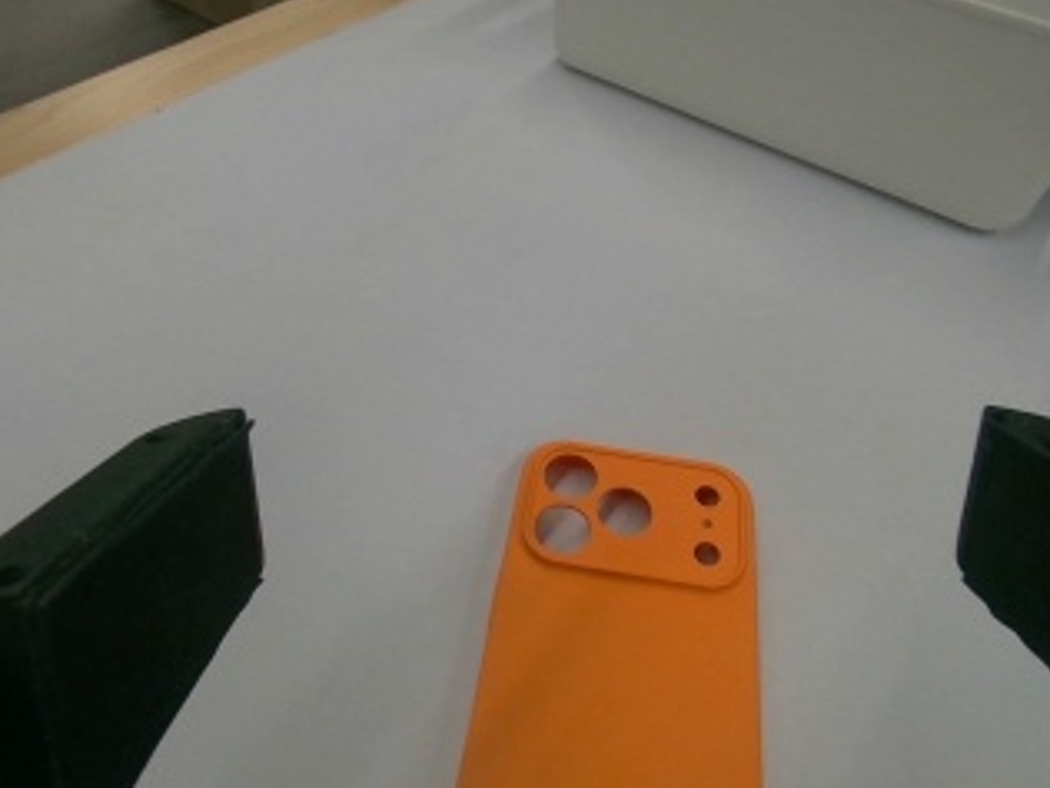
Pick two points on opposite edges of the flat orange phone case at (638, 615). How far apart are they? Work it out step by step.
Actual size ≈ 7.5 cm
Opposite edges: (493, 615), (755, 615)
Apparent size = 755 - 493 = 262 px
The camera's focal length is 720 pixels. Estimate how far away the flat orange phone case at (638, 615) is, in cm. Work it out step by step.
Depth = focal length × actual size / apparent size = 720 × 7.5 / 262 = 20.6 cm
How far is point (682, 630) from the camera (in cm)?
20.1
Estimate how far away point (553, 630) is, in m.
0.200
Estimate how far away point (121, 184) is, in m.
0.337
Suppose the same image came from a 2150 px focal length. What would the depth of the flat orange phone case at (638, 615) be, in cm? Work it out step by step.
Depth = focal length × actual size / apparent size = 2150 × 7.5 / 262 = 61.5 cm
